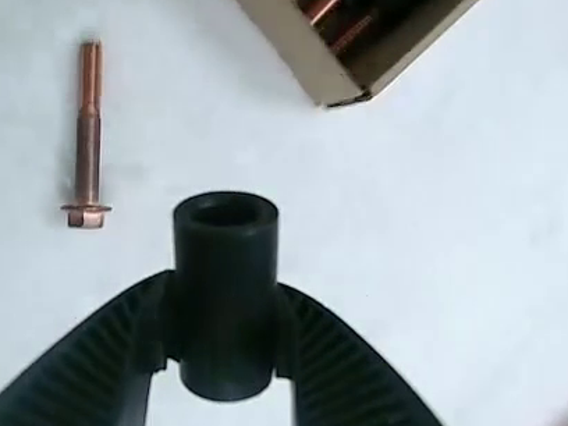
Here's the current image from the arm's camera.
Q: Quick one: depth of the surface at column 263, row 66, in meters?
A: 0.265 m
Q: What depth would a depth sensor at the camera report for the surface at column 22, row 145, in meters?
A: 0.247 m
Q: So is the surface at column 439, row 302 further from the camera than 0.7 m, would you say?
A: no
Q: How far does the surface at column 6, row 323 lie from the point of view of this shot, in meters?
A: 0.253 m
